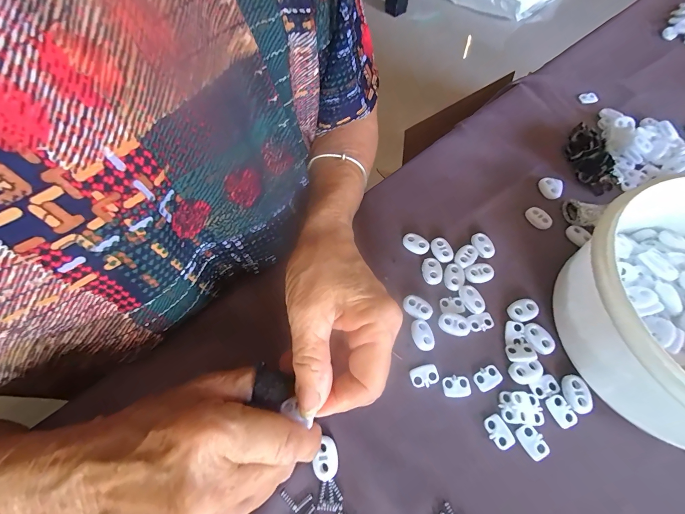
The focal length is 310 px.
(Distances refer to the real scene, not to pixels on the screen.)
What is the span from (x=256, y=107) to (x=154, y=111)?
58 mm

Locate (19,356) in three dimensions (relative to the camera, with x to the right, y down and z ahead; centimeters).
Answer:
(-20.1, 6.2, 19.4)

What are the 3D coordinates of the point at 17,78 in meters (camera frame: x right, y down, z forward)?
(-0.113, -0.062, 0.109)

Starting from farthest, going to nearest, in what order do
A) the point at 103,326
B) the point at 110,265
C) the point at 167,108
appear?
the point at 103,326 > the point at 110,265 > the point at 167,108

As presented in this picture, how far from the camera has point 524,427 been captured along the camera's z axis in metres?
0.196

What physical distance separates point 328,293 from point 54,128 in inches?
5.32

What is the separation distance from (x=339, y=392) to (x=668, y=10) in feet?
2.204

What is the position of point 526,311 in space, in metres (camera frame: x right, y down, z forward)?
(0.135, 0.040, 0.229)

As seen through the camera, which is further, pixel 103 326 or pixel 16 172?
pixel 103 326

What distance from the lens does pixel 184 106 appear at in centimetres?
14.9

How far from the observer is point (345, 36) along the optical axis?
213 mm

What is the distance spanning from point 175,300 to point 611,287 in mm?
256

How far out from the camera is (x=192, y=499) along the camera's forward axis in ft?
0.416

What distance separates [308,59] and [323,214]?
10.3 cm

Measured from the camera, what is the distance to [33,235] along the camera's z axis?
13.6 cm

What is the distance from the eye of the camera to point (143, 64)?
0.429 ft

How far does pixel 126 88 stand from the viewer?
0.422 ft

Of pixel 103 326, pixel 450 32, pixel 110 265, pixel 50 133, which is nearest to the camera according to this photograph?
pixel 50 133

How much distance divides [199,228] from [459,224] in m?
0.208

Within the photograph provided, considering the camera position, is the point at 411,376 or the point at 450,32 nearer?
the point at 411,376

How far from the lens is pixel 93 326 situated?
193 mm

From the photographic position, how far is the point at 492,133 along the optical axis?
0.330m

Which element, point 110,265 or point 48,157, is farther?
point 110,265
